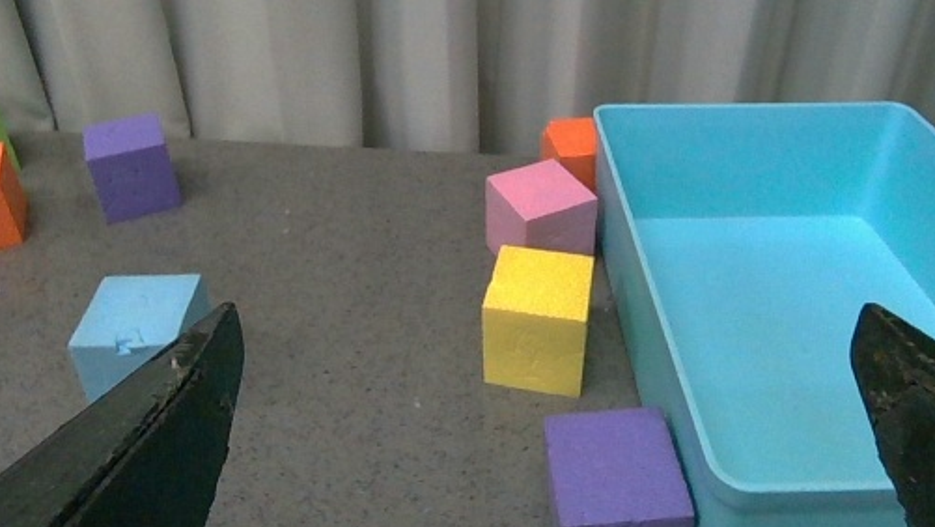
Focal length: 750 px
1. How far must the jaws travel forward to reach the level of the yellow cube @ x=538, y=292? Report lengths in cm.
~25.6 cm
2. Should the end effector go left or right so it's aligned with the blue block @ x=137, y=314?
left
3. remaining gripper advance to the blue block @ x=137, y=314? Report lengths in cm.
~24.1 cm
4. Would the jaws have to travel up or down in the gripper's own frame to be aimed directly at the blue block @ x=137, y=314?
down
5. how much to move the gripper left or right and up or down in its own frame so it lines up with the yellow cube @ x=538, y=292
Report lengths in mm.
right 30 mm, then down 212 mm
